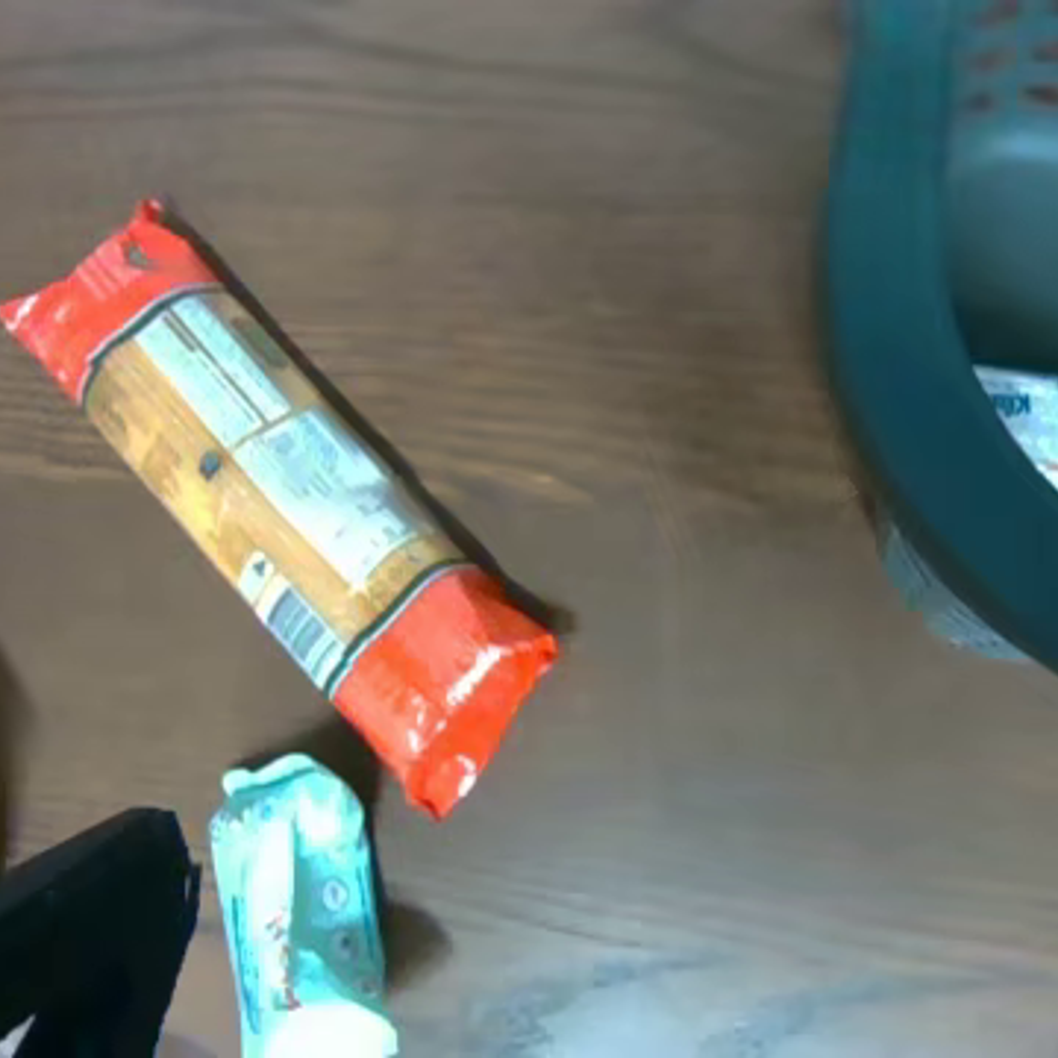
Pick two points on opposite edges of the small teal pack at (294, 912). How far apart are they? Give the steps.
Real size ≈ 5.6 cm
Endpoints: (224, 923), (378, 899)
Size in pixels = √((378 − 224)² + (923 − 899)²) = 156 px
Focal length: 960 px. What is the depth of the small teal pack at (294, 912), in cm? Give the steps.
Distance = focal length × real size / size in pixels = 960 × 5.6 / 156 = 34.5 cm
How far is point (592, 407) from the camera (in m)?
0.43
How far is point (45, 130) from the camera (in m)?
0.49
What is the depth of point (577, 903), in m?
0.38
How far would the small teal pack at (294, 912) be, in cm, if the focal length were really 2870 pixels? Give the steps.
Distance = focal length × real size / size in pixels = 2870 × 5.6 / 156 = 103.0 cm
